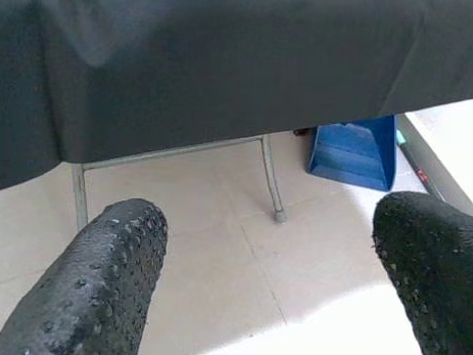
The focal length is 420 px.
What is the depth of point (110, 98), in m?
0.260
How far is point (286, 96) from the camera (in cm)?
32.0
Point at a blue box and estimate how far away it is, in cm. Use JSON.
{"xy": [355, 150], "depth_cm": 110.0}
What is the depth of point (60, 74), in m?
0.238
